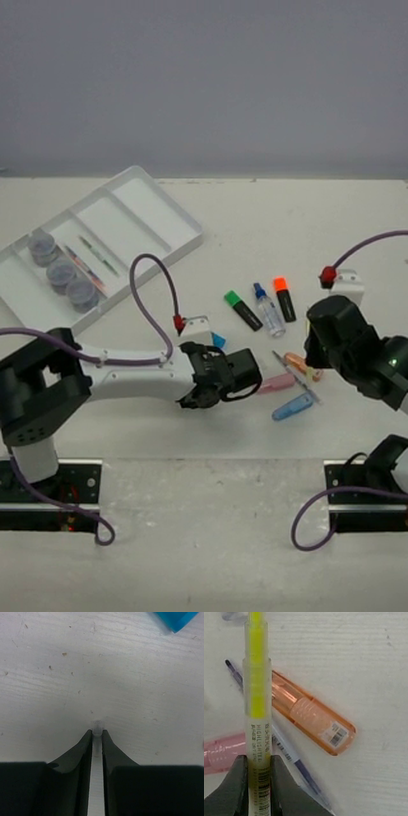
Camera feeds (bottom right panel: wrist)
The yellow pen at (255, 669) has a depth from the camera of 12.5 cm.
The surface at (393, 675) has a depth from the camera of 28.0 cm.
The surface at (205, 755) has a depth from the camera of 27.5 cm.
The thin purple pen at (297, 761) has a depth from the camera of 28.1 cm.
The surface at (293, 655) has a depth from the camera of 28.0 cm.
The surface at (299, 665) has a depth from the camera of 28.0 cm.
